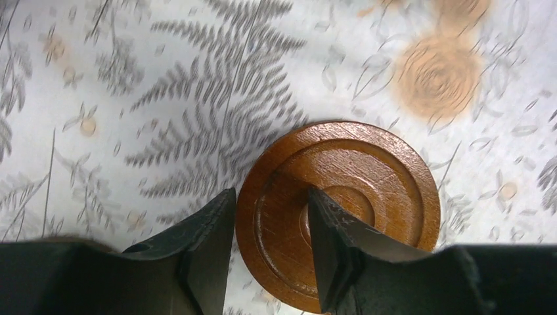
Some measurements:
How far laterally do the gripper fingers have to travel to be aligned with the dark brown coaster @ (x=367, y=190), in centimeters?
From here, 4.9 cm to the right.
